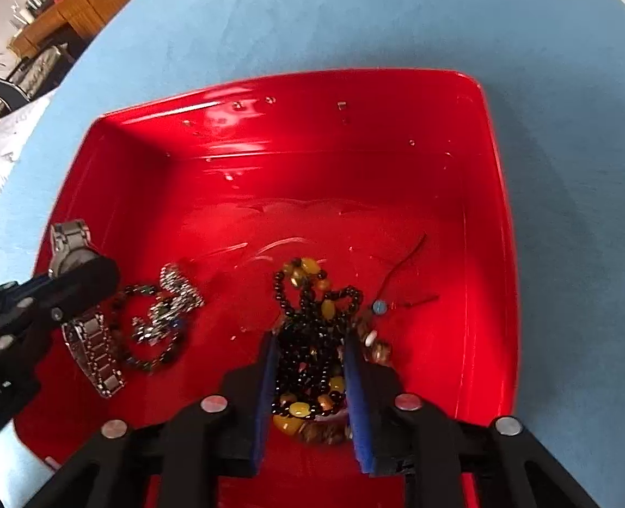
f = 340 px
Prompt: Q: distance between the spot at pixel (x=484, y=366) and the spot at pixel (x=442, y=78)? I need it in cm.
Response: 13.1

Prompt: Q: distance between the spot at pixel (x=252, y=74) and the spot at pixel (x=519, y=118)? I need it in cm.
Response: 21.9

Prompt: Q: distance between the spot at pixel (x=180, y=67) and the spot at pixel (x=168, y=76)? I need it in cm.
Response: 1.6

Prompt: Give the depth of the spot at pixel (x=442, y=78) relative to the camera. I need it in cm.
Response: 13.4

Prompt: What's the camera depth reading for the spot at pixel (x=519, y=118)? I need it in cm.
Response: 19.3

